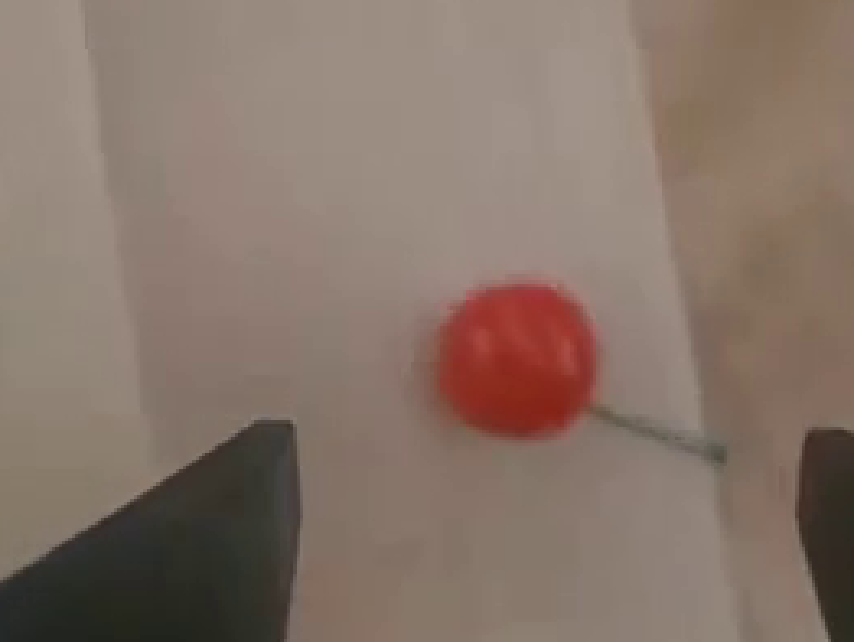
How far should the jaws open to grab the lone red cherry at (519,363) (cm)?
2.7

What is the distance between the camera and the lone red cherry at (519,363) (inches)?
6.7

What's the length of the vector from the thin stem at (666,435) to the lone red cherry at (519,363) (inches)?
1.3

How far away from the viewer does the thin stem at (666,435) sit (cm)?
18.3

